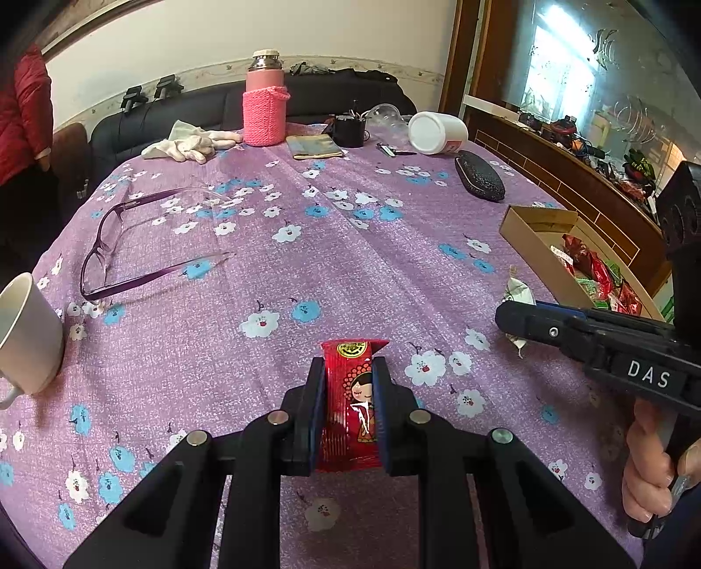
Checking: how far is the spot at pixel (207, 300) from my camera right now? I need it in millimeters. 180mm
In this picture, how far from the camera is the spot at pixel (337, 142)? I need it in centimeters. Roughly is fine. 43cm
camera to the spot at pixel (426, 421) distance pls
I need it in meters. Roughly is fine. 0.08m
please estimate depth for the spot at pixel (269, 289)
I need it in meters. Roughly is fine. 0.19m
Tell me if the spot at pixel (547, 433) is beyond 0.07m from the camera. Yes
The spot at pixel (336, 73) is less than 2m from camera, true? Yes
